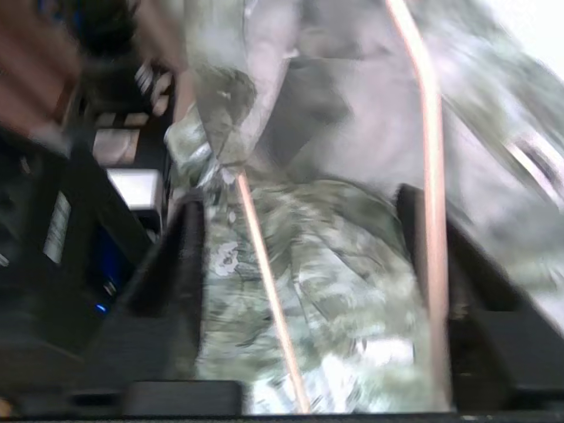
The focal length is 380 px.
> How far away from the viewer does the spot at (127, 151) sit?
~521 mm
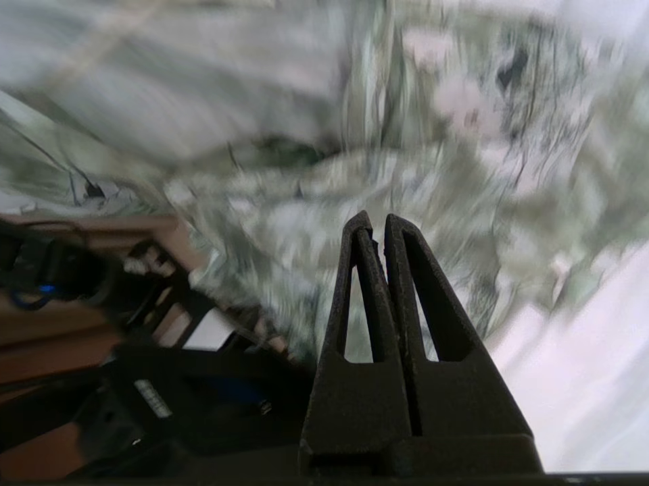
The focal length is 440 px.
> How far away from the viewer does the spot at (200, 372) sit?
~418 mm
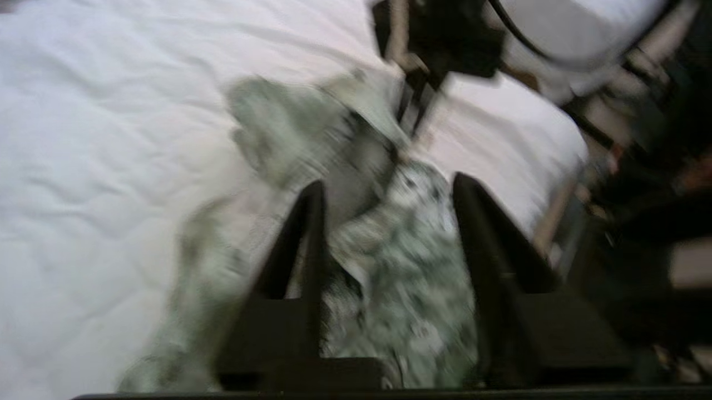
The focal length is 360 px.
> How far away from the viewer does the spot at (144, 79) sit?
~546 mm
